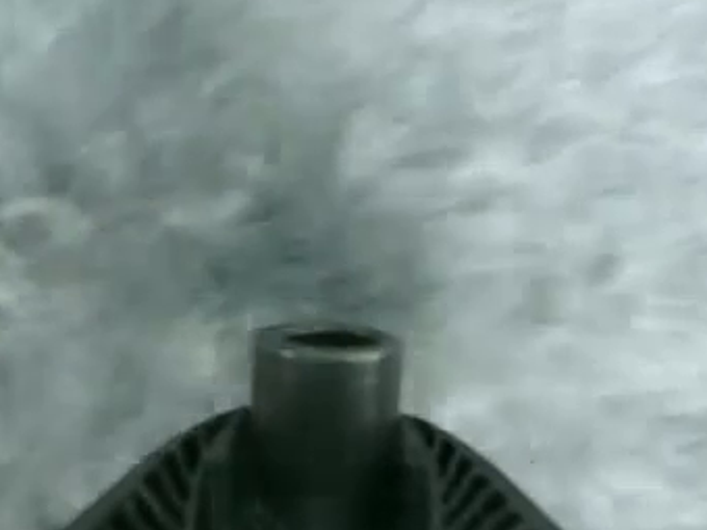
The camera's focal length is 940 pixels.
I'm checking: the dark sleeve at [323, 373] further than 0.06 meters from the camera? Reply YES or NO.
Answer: YES
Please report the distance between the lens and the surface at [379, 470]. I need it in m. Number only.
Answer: 0.117
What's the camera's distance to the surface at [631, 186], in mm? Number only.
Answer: 151
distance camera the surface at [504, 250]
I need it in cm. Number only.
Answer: 15.2
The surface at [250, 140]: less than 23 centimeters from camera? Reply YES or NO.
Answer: YES
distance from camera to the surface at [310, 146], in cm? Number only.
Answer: 15.7
